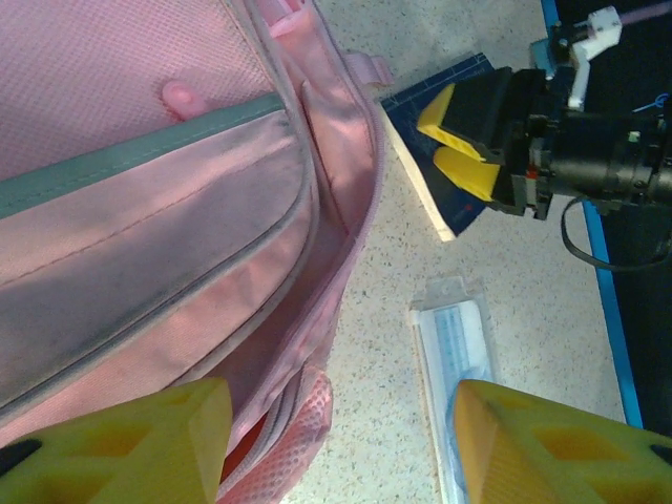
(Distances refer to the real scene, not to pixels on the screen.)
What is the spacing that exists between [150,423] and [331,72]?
0.698 feet

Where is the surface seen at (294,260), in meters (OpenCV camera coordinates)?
(-0.019, 0.004, 0.184)

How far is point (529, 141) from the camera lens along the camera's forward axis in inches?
10.46

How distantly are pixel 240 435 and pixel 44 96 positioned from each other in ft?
0.457

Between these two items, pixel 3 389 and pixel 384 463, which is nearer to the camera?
pixel 3 389

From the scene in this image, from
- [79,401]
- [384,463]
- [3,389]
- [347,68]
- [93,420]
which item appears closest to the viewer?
[93,420]

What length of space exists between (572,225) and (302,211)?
45.1cm

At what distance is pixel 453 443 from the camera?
12.67 inches

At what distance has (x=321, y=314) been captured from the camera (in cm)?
18.3

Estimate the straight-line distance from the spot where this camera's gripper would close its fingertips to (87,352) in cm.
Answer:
8.4

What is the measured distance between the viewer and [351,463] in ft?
0.880

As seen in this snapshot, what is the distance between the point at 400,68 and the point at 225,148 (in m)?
0.259

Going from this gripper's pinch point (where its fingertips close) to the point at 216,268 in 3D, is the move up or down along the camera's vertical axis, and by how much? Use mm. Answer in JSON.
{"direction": "up", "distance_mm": 28}

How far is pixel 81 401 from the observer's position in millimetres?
133

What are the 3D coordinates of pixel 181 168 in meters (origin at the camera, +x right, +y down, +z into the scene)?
(-0.057, -0.030, 0.149)

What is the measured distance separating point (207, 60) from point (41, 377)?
0.133m

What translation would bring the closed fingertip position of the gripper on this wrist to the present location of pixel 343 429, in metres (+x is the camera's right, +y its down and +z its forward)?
(0.004, 0.084, 0.176)

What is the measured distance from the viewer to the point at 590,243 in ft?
1.810

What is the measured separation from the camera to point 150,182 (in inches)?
5.63

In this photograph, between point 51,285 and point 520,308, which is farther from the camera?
point 520,308

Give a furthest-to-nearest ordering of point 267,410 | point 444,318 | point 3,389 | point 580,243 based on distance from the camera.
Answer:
point 580,243 → point 444,318 → point 267,410 → point 3,389

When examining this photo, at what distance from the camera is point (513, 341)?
395 mm

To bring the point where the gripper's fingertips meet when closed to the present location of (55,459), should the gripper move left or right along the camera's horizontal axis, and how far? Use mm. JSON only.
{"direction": "left", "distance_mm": 43}

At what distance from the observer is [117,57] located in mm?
155

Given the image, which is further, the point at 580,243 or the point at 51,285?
the point at 580,243

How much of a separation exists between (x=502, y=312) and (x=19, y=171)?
0.380 meters

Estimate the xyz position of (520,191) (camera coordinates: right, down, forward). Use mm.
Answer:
(131, -42, 289)
